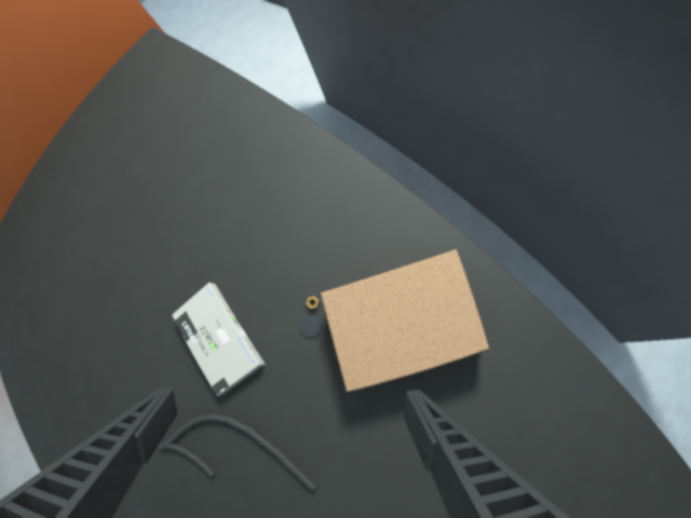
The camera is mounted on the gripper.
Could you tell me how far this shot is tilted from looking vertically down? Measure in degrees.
17

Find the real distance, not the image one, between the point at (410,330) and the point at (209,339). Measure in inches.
7.2

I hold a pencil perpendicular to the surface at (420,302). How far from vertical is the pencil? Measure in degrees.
0

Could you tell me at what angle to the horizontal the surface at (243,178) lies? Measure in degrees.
0

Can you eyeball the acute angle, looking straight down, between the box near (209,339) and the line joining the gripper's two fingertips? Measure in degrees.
54

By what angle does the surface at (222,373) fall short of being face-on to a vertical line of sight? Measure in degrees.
0

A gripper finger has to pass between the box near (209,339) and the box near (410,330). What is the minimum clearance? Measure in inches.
2.9

